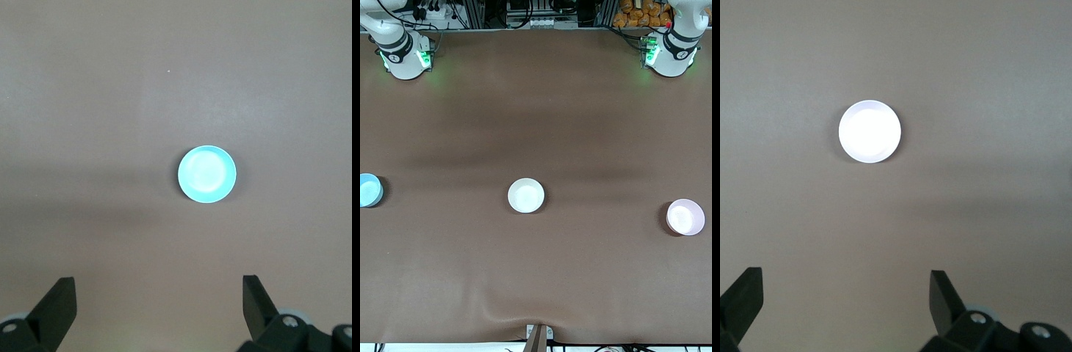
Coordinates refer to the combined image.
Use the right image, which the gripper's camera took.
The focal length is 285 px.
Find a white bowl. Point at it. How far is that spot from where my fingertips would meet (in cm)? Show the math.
Where the fingertips would meet: pixel (846, 286), depth ≈ 16.4 cm
White bowl: pixel (870, 131), depth ≈ 58.5 cm
Forward = object depth - fingertip depth = 58.5 - 16.4 = 42.1 cm
Right of the fingertips ≈ 2.1 cm
Down from the fingertips ≈ -16.0 cm
Distance = √(forward² + right² + down²) = √(42.1² + 2.1² + (-16.0)²) = 45.1 cm
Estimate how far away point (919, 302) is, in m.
0.63
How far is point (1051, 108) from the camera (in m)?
0.57
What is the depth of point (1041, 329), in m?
0.10
